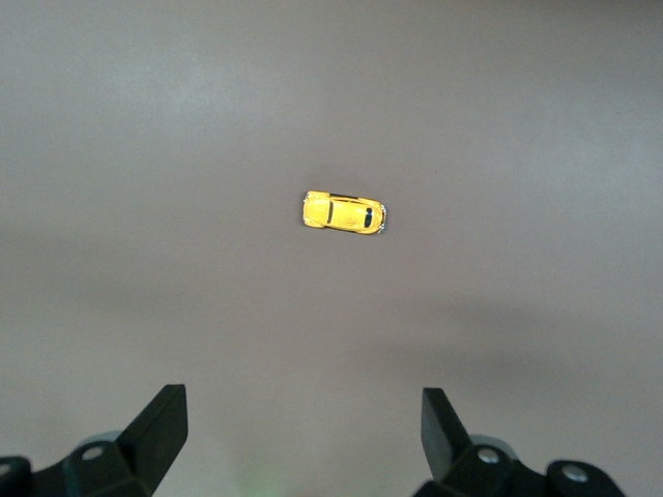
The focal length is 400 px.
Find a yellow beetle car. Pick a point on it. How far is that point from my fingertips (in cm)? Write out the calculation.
Where the fingertips would meet: at (307, 396), depth ≈ 16.4 cm
Yellow beetle car: at (355, 214), depth ≈ 51.4 cm
Ahead = object depth - fingertip depth = 51.4 - 16.4 = 35.0 cm
Right of the fingertips ≈ 3.9 cm
Down from the fingertips ≈ -10.5 cm
Distance = √(ahead² + right² + down²) = √(35.0² + 3.9² + (-10.5)²) = 36.7 cm
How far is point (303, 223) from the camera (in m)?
0.56
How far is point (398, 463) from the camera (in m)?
0.62
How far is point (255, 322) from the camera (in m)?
0.59
